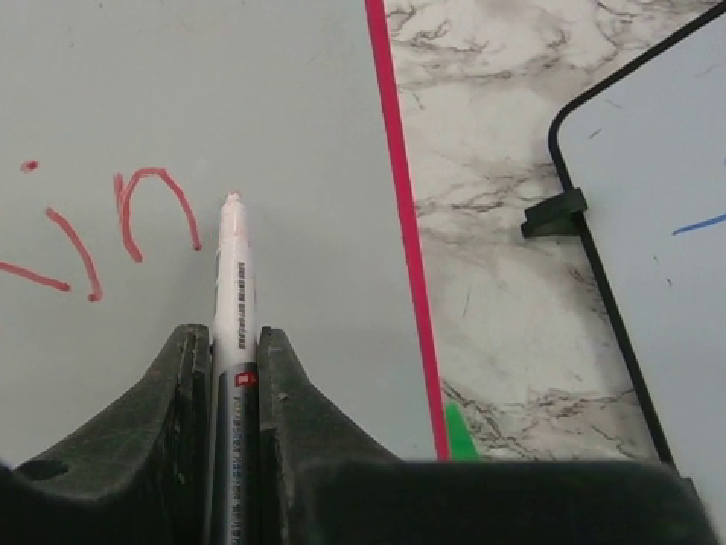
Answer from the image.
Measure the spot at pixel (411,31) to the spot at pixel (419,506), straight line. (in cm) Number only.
45.7

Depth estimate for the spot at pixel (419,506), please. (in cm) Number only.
3.7

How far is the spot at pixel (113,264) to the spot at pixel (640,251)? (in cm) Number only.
26.0

